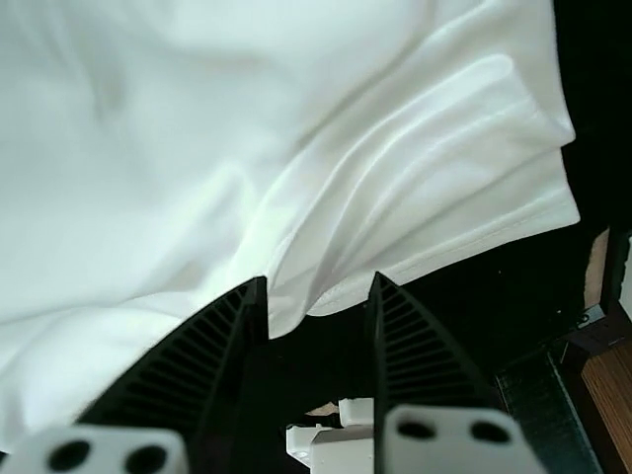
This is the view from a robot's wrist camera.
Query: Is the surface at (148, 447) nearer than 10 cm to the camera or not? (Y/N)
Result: Y.
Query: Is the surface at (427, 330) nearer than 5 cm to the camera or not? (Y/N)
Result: N.
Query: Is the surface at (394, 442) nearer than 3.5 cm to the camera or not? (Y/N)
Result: N.
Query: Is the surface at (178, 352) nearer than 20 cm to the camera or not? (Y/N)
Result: Y.
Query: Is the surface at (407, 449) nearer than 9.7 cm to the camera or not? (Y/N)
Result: Y.
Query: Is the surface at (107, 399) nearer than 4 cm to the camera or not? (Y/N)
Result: N.
